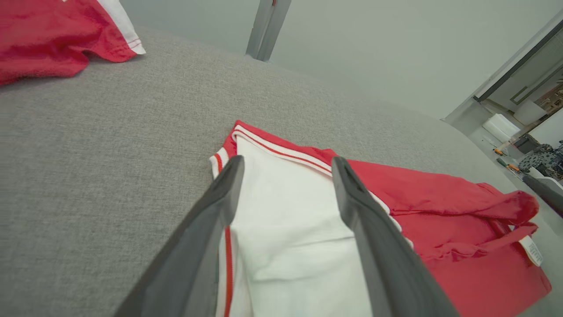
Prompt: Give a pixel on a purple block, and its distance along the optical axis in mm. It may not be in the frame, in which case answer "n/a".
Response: n/a

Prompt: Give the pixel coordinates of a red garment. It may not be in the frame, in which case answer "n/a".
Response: (440, 198)

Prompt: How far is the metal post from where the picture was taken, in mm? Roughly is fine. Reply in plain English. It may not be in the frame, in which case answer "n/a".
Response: Maybe 605 millimetres.

